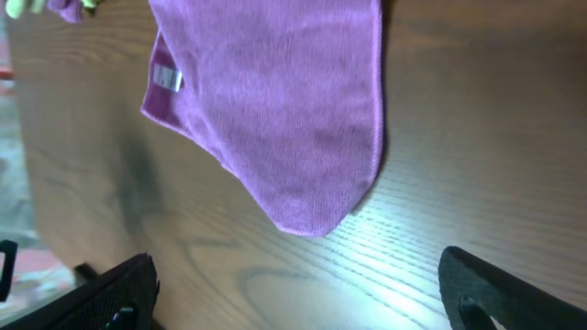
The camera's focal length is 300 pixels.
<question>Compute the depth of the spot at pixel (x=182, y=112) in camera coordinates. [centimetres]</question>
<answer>30.6</answer>
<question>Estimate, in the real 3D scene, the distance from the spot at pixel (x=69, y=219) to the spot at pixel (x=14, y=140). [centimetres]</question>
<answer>51.4</answer>
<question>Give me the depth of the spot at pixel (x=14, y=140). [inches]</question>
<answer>35.2</answer>
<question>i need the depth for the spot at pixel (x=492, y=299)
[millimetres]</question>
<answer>70</answer>
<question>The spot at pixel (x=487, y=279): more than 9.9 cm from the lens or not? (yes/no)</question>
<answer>No</answer>
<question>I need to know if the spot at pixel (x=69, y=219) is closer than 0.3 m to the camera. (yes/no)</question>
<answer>No</answer>
